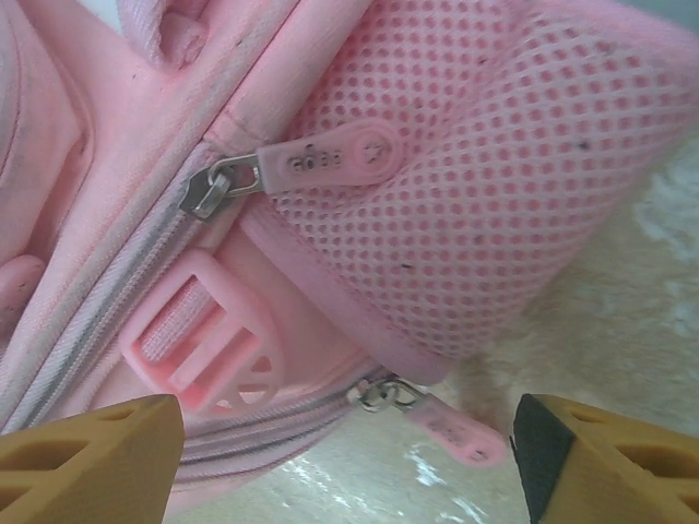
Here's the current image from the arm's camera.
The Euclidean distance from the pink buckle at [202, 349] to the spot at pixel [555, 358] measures 0.088m.
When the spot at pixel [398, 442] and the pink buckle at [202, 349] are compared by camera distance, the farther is the spot at pixel [398, 442].
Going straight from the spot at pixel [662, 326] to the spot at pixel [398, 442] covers 0.076m.
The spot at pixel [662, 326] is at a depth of 0.101m.
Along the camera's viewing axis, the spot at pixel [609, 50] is 0.075m out.
